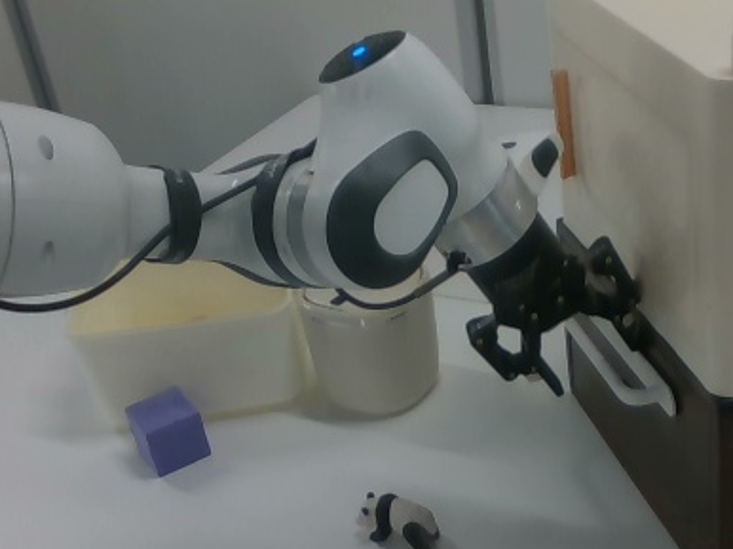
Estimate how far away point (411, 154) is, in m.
0.774
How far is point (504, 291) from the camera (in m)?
0.897
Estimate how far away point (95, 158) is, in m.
0.635
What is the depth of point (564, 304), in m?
0.930
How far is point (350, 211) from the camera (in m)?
0.756
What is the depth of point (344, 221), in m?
0.757
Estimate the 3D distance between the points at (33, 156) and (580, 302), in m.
0.466
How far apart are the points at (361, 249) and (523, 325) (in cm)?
22.3
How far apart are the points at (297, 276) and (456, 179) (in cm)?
13.3
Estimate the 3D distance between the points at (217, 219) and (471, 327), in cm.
24.0
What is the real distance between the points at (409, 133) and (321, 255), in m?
0.103
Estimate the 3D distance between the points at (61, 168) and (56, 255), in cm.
4.7
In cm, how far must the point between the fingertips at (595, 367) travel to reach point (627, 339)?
4.3
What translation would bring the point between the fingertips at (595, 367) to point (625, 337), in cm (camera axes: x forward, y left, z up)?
-2.8, -2.2, 2.6
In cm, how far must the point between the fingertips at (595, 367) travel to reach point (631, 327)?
5.1
